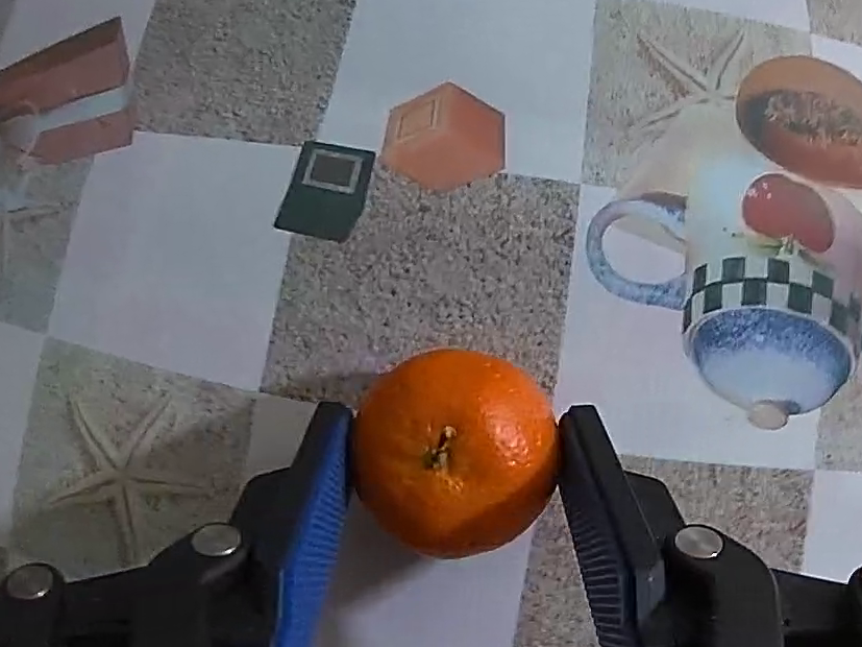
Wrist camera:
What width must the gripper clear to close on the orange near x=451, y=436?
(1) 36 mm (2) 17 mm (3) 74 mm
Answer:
(1)
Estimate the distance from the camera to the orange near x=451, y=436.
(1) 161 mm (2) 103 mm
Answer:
(2)
